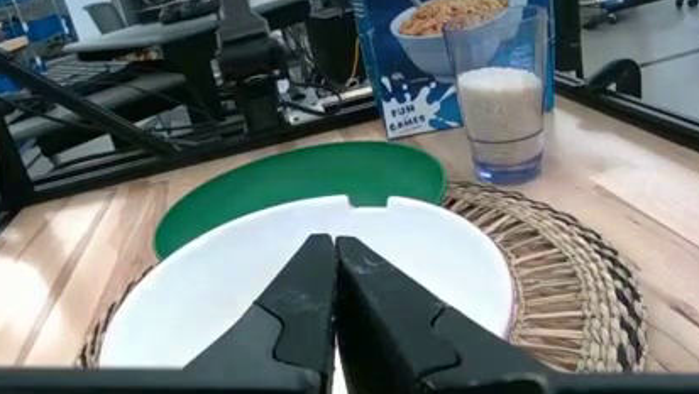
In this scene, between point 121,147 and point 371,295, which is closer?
point 371,295

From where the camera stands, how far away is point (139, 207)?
64.6cm

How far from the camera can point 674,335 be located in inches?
12.51

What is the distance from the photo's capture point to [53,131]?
0.897m

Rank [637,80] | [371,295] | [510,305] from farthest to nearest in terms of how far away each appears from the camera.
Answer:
[637,80] → [510,305] → [371,295]

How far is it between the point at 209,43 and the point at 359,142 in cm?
69.8

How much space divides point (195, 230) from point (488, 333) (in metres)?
0.459

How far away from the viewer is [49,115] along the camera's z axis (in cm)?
86.7

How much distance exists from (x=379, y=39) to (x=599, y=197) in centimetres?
27.9

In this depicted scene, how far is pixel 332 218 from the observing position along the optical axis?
1.084ft

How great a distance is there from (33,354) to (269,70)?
447 mm

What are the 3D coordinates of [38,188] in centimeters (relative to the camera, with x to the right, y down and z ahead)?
(-44.7, -1.1, 74.0)

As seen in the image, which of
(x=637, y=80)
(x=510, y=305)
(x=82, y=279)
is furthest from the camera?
(x=637, y=80)

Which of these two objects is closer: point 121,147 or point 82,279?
point 82,279

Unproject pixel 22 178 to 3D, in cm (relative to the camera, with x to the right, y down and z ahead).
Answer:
(-45.8, -2.5, 72.0)

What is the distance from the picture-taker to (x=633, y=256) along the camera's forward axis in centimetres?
38.8

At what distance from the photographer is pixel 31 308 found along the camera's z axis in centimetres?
47.4

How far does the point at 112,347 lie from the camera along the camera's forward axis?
230mm

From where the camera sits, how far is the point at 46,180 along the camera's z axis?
30.28 inches

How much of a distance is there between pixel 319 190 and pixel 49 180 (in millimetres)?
465

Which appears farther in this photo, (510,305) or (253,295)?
(253,295)

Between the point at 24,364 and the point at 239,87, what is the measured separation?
446mm

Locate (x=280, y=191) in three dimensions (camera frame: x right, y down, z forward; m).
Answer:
(-0.073, -0.006, 0.563)
